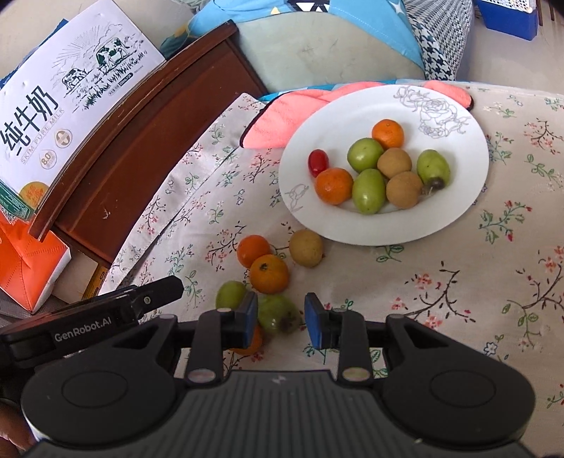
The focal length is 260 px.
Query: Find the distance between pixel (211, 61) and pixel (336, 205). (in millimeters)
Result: ~366 mm.
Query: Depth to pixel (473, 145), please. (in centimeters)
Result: ~16.6 cm.
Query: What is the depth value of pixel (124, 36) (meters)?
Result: ~0.290 m.
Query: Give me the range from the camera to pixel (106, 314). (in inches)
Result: ~4.8 in.
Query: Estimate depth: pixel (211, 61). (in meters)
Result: ~0.377 m.
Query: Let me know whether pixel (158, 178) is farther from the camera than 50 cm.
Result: No.
